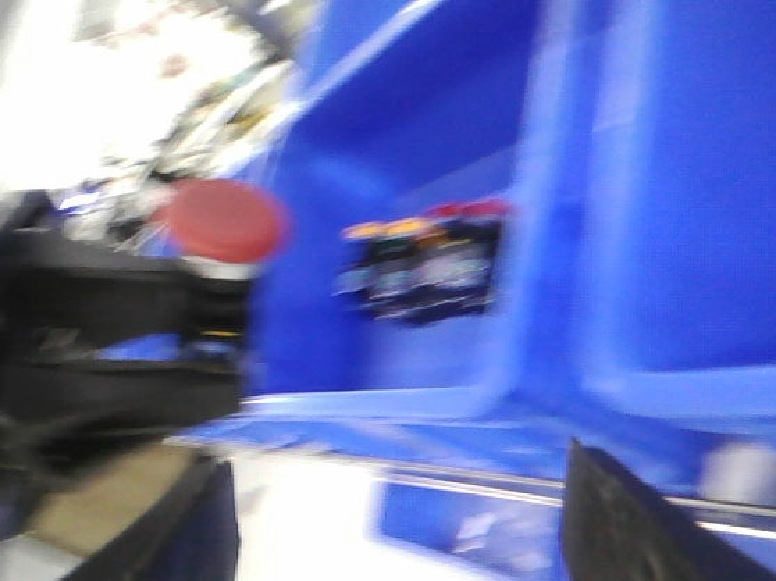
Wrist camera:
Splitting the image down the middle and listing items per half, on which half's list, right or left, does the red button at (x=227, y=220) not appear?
Right

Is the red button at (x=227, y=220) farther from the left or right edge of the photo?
Right

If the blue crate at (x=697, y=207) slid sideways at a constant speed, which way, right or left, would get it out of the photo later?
Left

